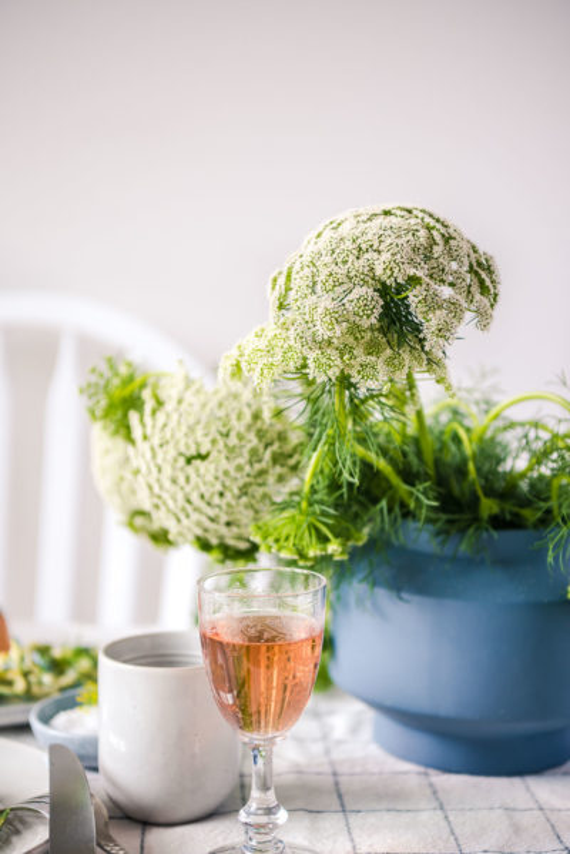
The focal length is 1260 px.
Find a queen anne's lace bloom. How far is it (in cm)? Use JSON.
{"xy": [371, 301], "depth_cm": 60.8}
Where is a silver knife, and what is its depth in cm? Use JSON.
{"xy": [70, 804], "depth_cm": 64.0}
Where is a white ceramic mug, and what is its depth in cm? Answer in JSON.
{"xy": [163, 730], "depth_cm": 69.9}
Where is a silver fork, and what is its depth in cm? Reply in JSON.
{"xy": [99, 814], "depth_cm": 67.1}
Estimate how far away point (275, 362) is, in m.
0.64
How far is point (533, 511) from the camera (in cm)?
74.5
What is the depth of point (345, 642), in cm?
78.1
